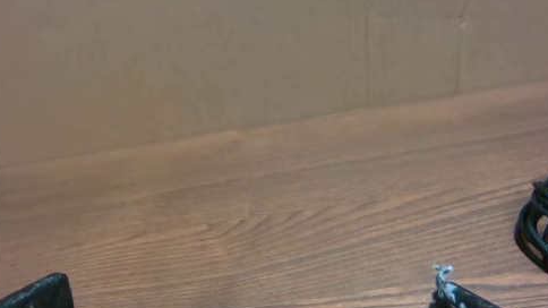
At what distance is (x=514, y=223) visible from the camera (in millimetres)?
343

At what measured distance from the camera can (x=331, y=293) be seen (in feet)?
0.98

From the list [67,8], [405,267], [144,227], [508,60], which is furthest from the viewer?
[508,60]

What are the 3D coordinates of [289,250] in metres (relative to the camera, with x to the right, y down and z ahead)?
(0.014, 0.093, 0.351)

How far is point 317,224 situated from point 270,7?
1.119 ft

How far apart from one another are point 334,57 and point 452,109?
0.644ft

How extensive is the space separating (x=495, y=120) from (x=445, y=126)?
6.5cm

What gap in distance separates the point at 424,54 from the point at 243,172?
34.7 cm

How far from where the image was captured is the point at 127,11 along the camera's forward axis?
54.2 cm

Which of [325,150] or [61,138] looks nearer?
[325,150]

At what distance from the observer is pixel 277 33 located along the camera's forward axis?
569 millimetres

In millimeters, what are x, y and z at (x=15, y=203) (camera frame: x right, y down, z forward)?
(-377, 72, 512)

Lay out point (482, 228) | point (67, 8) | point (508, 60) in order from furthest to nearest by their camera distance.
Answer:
point (508, 60)
point (67, 8)
point (482, 228)

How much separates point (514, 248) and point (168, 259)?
1.033 feet

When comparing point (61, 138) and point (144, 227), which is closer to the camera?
point (144, 227)

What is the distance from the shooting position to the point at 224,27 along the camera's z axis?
0.56 metres

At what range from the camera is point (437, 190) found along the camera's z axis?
402mm

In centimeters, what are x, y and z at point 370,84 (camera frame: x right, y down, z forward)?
(15.7, -11.3, 61.3)

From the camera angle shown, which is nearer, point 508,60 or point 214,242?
point 214,242

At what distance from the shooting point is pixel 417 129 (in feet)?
1.74

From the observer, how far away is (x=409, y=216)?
371mm

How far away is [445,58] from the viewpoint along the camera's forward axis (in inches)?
23.70

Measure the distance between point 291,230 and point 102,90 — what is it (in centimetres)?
41.1
